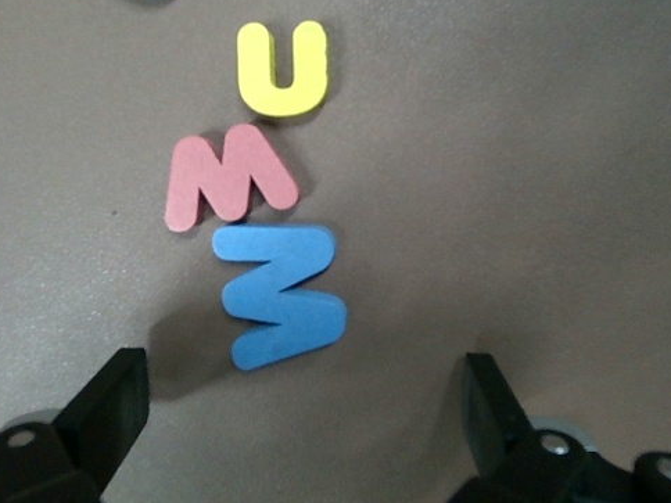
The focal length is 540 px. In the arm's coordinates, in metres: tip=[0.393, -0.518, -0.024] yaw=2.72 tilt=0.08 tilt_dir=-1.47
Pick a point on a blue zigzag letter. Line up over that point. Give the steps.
Blue zigzag letter: at (305, 319)
Going straight down, the gripper lands at: (306, 379)
Gap right in the picture ≈ 0.003 m
Gap up in the picture ≈ 0.025 m
Picture right, in the arm's axes = (cos(yaw), sin(yaw)) = (cos(2.72), sin(2.72)) = (-0.912, 0.409)
Picture up, in the arm's axes = (-sin(yaw), cos(yaw)) = (-0.409, -0.912)
Move = gap right × picture right + gap up × picture up = 0.003 × (-0.912, 0.409) + 0.025 × (-0.409, -0.912) = (-0.013, -0.022) m
Goal = tip + move = (0.393, -0.518) + (-0.013, -0.022) = (0.380, -0.540) m
Length of the move = √((-0.013)² + (-0.022)²) = 0.026 m
Lined up to begin with (within 0.02 m)? 0.026 ≥ 0.02, so no
